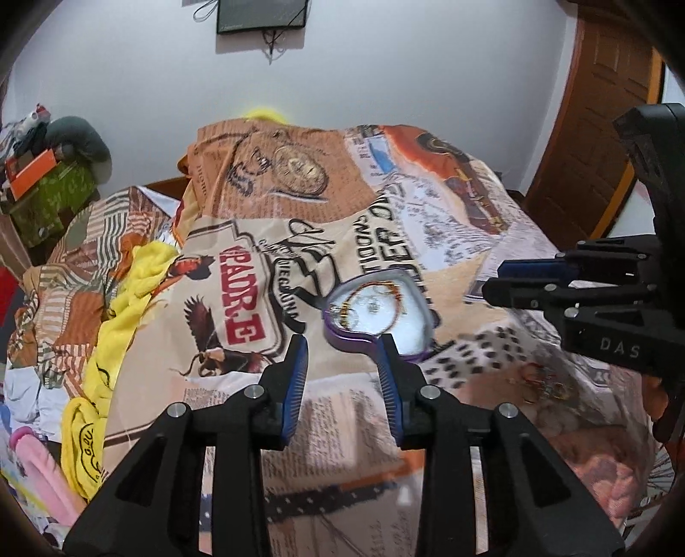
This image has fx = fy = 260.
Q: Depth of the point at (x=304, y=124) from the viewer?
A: 117.4 cm
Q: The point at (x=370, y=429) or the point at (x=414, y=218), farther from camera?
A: the point at (x=414, y=218)
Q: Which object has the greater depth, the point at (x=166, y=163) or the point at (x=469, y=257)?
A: the point at (x=166, y=163)
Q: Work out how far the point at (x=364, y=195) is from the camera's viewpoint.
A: 51.5 cm
